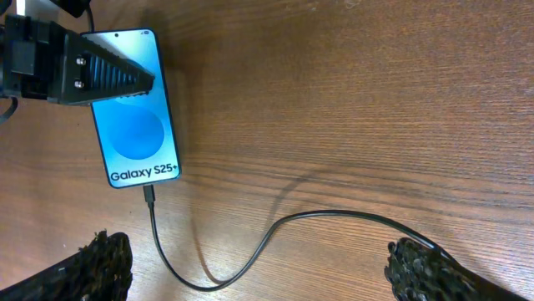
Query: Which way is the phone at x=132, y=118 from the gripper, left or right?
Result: left
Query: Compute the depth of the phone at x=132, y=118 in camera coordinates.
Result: roughly 27.3 centimetres
